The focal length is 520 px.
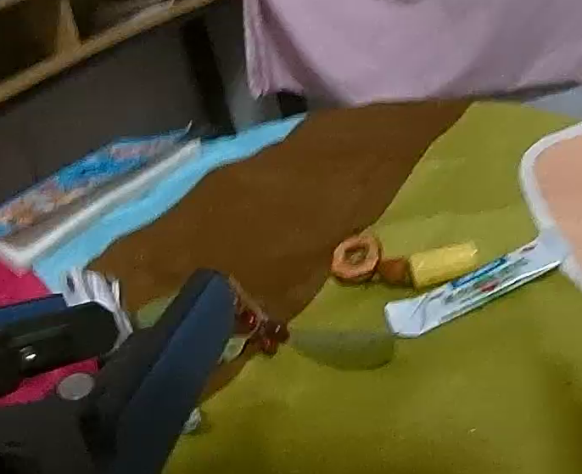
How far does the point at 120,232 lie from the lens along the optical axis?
338mm

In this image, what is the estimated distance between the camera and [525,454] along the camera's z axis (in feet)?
0.443

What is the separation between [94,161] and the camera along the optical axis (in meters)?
0.506

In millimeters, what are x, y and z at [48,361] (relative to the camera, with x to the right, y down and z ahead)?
(-85, 45, 164)

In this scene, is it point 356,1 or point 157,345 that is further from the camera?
point 356,1

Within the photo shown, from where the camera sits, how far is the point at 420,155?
301 millimetres

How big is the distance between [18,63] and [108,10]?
0.733 feet

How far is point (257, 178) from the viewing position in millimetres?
343

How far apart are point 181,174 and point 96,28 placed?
69.3cm

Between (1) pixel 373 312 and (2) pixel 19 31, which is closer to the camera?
(1) pixel 373 312

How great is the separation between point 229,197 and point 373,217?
0.329 ft

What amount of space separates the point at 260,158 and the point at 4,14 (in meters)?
0.856

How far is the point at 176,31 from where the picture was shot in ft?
4.602

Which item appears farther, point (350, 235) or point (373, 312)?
point (350, 235)

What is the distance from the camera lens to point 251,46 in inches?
44.35

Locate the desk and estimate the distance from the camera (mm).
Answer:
(483, 442), 144 mm

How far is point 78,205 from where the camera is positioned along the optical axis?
1.328 ft

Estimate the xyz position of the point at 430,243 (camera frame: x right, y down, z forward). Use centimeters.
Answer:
(6.4, 0.3, 23.4)
